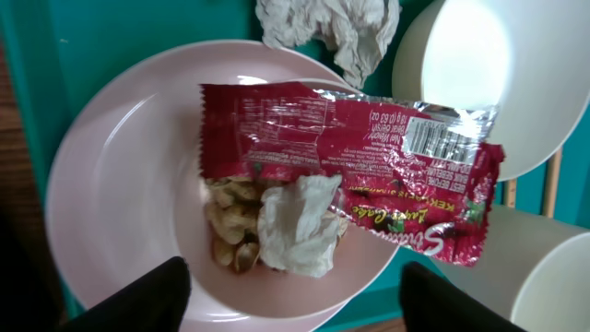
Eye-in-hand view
If a level laser beam moves downward across the image from its top, which of the white tissue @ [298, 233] or the red wrapper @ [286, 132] does it cross first? the red wrapper
If y increases upward from the bottom of the image, is the y of the white tissue minus the y of the red wrapper negative or positive? negative
